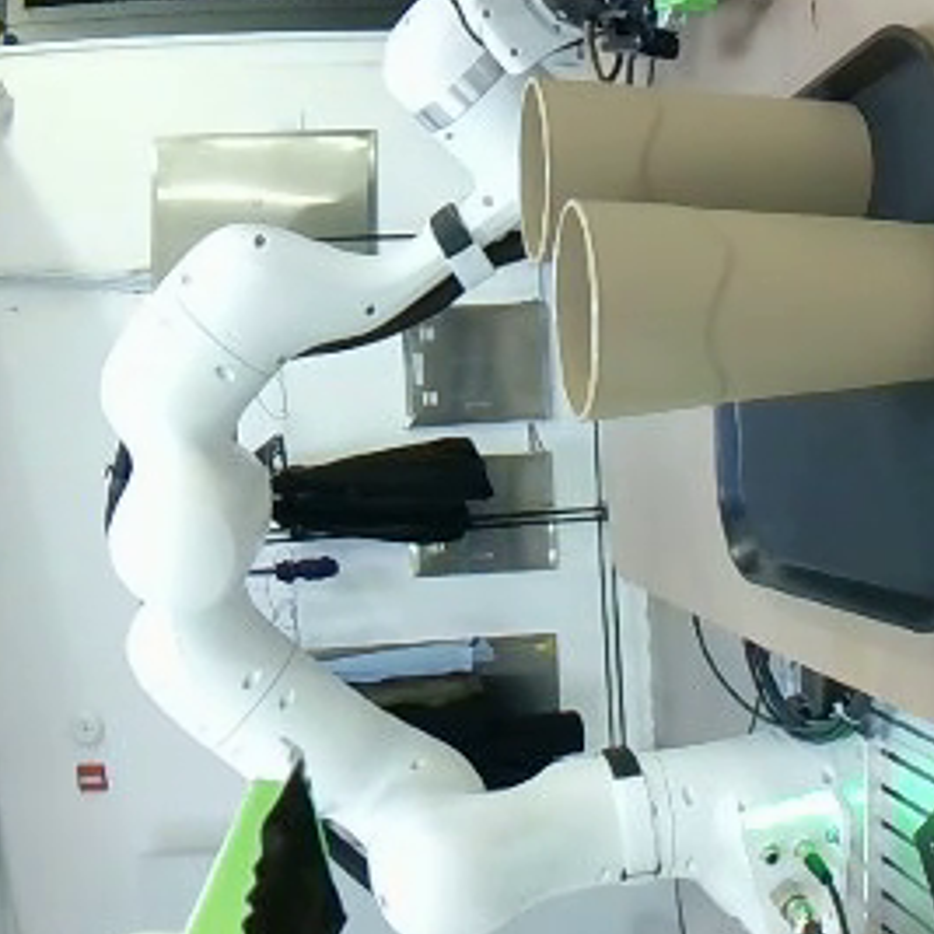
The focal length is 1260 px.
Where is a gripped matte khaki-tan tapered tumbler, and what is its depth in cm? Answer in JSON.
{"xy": [683, 306], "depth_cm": 45.6}
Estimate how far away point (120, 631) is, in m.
4.03
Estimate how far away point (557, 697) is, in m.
4.31
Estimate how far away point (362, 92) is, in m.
4.32
